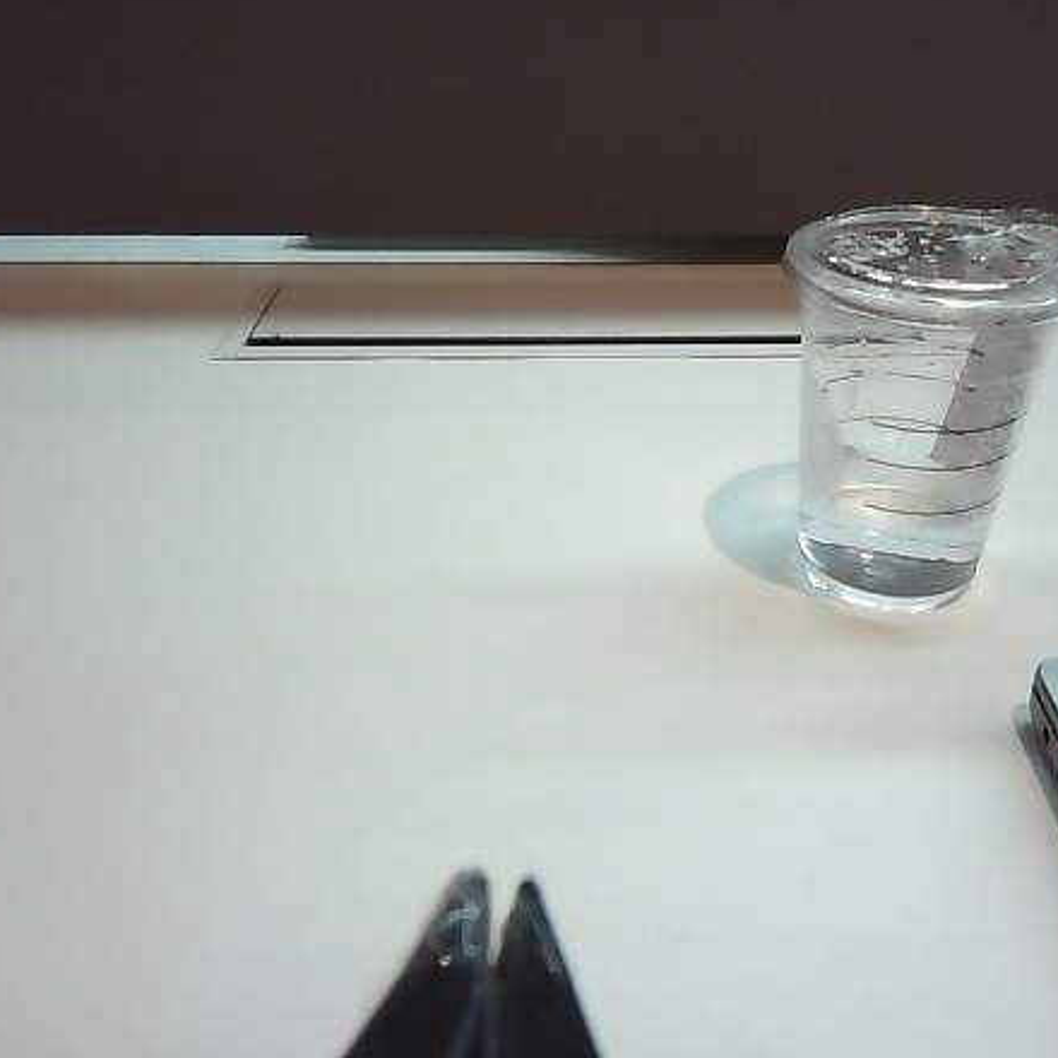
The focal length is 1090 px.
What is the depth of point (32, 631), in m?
0.381
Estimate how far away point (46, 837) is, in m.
0.301
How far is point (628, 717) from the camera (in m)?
0.345
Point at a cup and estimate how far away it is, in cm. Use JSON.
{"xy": [929, 301], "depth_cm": 32.8}
